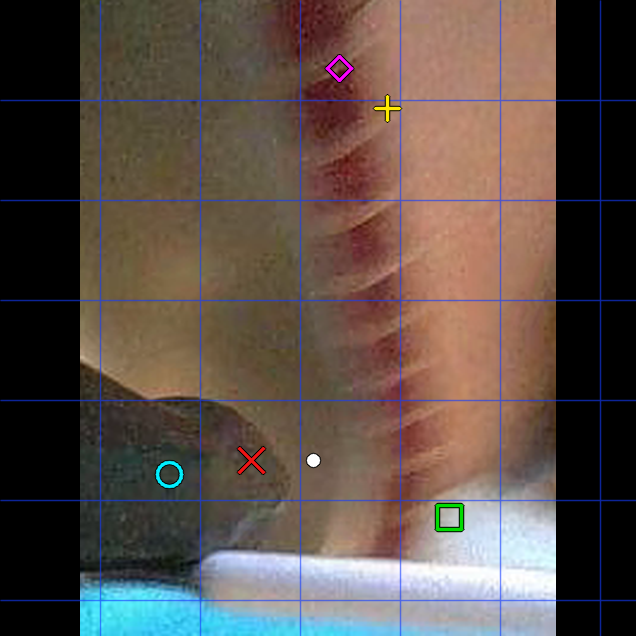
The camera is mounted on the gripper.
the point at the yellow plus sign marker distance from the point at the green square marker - 14 cm
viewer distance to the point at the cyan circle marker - 7 cm
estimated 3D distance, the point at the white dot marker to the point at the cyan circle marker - 23 cm
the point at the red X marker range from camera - 8 cm
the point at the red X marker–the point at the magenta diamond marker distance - 14 cm
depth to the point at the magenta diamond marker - 21 cm
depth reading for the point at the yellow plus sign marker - 22 cm
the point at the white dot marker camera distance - 29 cm
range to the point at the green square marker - 31 cm
